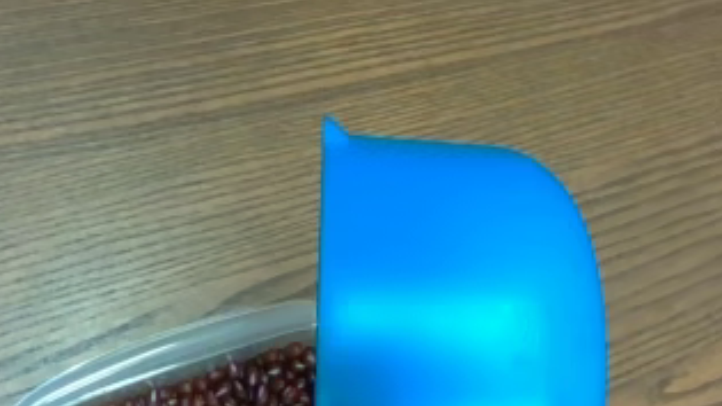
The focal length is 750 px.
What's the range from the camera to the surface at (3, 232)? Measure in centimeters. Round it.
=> 32 cm
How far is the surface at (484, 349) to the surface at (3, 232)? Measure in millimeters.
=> 274 mm
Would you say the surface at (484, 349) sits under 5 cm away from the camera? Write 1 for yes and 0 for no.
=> 0
